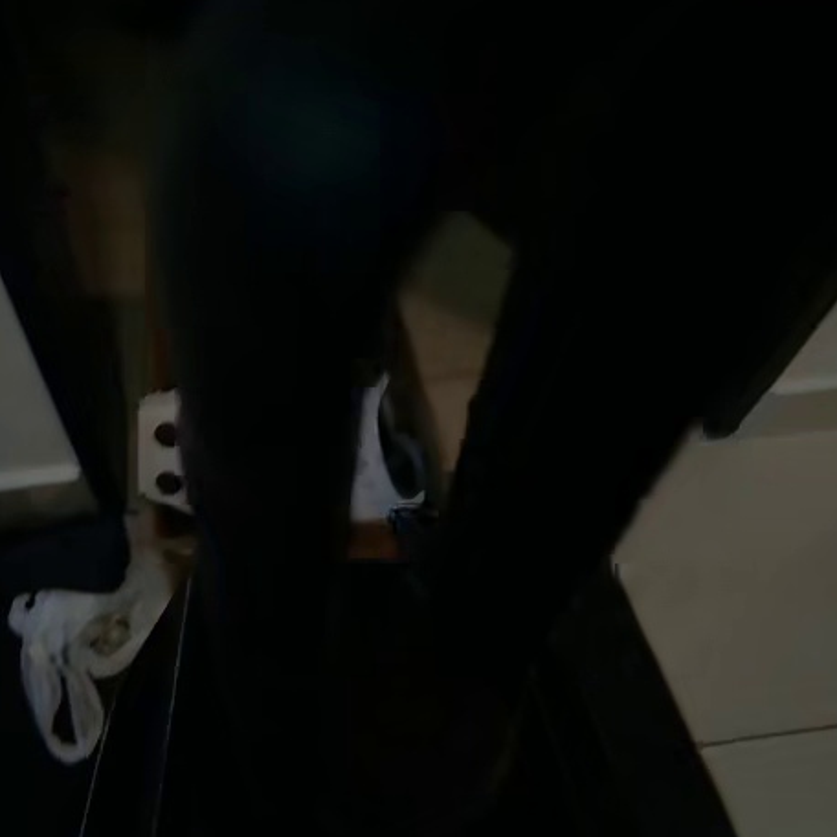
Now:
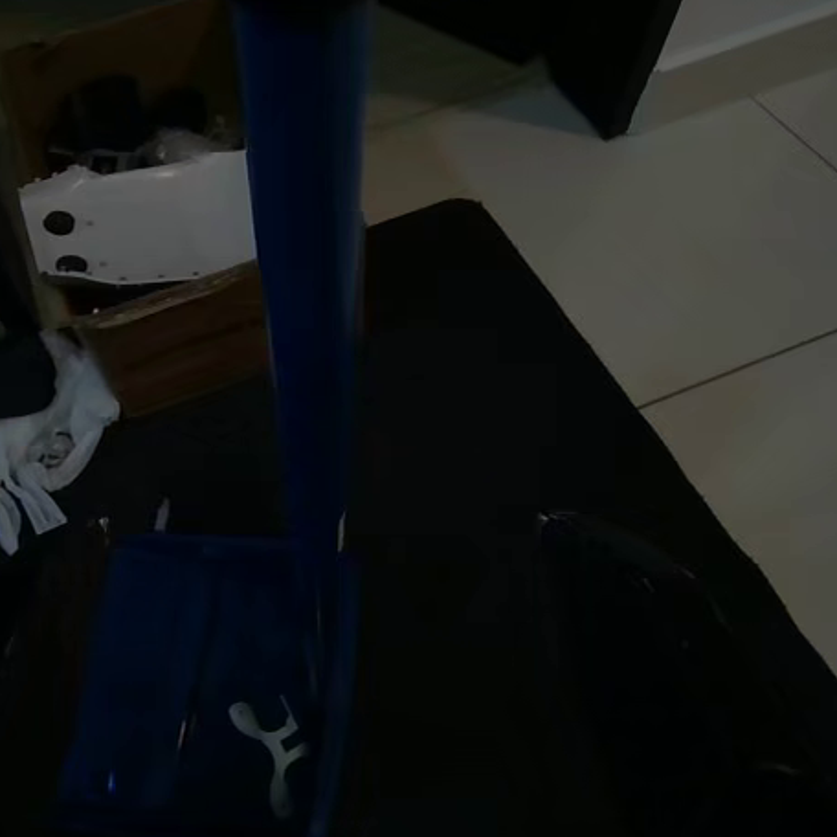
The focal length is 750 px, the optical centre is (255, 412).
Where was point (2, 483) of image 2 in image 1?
[53, 658]
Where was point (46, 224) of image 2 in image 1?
[156, 434]
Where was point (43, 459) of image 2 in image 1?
[96, 643]
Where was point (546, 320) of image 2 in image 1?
[615, 622]
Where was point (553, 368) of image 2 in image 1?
[614, 678]
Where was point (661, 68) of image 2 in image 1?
[776, 392]
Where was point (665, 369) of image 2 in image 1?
[732, 707]
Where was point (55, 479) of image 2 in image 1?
[103, 667]
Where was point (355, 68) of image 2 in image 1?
moved
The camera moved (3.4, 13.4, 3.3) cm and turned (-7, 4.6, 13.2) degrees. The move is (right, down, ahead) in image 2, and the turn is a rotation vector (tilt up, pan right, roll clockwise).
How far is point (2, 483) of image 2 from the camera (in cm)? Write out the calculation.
Same point in image 1: (53, 658)
Lens distortion: small
Corrected for the turn = (53, 658) rotated by (7, -4.6, -13.2) degrees = (47, 610)
Shift in y = 610 - 483 = 127 px
Pixels from centre = 610 - 412 = 198 px
Depth = (focal length * move down - pixels from centre * move ahead) / shift = (750 * 13.4 - 198 * 3.3) / 127 = (10050 - 653.4) / 127 = 9396.6 / 127 = 74.0 cm
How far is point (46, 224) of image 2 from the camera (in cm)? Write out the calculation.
Same point in image 1: (156, 434)
Lens distortion: small
Corrected for the turn = (156, 434) rotated by (7, -4.6, -13.2) degrees = (91, 372)
Shift in y = 372 - 224 = 148 px
Pixels from centre = 372 - 412 = -40 px
Depth = (focal length * move down - pixels from centre * move ahead) / shift = (750 * 13.4 - (-40) * 3.3) / 148 = (10050 - (-132)) / 148 = 10182 / 148 = 68.8 cm
